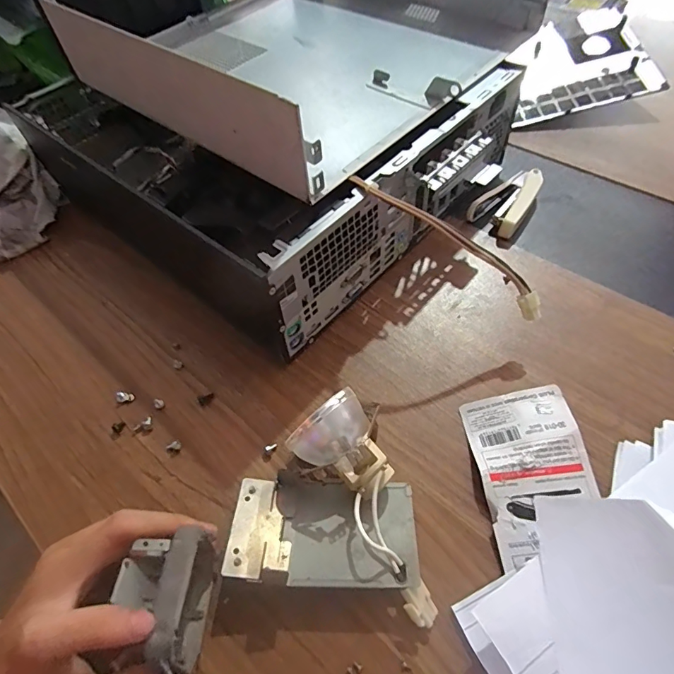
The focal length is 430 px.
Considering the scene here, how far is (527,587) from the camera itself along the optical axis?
22.6 cm

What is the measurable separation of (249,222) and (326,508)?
215 mm

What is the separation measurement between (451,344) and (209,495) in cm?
21.2

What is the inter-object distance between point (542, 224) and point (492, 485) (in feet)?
0.915

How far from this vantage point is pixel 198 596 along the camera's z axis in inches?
9.96

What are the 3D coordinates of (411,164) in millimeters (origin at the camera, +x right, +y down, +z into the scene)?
(57, -132, 331)

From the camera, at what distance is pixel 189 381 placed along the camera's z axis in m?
0.345

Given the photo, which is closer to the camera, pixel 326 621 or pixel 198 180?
pixel 326 621

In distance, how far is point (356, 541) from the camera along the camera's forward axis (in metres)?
0.257

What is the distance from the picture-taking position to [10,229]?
441mm

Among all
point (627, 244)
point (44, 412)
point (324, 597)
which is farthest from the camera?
point (627, 244)

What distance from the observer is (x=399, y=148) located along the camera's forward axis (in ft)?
1.106

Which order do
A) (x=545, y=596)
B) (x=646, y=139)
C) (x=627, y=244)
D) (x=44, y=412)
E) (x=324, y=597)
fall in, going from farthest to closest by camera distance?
(x=646, y=139)
(x=627, y=244)
(x=44, y=412)
(x=324, y=597)
(x=545, y=596)

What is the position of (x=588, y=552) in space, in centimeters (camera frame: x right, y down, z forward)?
(13.3, 11.4, 22.9)

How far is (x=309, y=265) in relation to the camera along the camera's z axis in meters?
0.295

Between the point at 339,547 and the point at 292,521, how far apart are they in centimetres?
3.4

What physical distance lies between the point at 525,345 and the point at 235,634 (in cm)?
28.0

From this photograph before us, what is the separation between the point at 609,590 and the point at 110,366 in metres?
0.365

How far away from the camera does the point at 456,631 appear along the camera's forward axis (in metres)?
0.239

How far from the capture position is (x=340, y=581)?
0.240 m

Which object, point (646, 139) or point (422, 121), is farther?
point (646, 139)

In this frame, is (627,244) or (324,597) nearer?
(324,597)

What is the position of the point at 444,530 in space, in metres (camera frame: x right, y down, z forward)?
(0.066, 0.120, 0.270)
